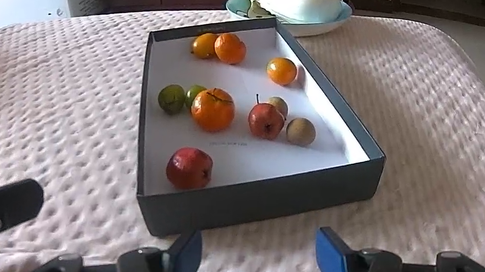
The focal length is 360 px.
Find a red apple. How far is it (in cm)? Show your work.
Pixel: (189, 169)
Edge pixels: (166, 168), (211, 168)
Span in the image = 211 - 166 = 45 px
Real span: about 3.4 cm
Depth = focal length * real span / span in the image = 360 * 3.4 / 45 = 27.2 cm
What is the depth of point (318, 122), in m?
0.35
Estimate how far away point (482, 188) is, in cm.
27.6
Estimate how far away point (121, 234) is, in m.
0.25
